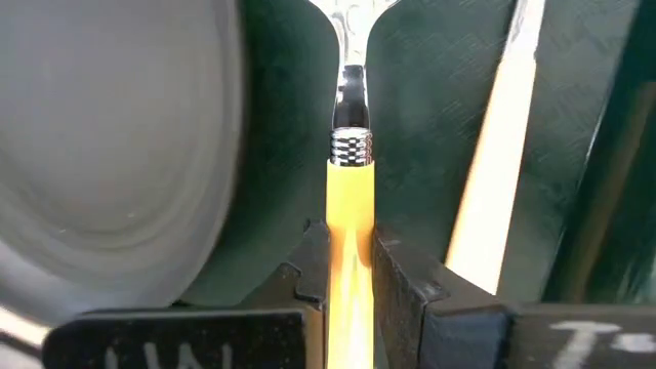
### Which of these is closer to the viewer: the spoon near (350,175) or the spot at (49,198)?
spoon near (350,175)

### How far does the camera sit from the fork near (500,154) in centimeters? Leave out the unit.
11.9

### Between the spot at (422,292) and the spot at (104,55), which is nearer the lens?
spot at (422,292)

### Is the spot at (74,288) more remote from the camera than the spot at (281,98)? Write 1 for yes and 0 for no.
1

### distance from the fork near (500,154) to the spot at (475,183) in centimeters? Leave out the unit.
1.4

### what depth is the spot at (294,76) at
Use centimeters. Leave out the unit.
13.8

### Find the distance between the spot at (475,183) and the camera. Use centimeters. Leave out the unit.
12.5

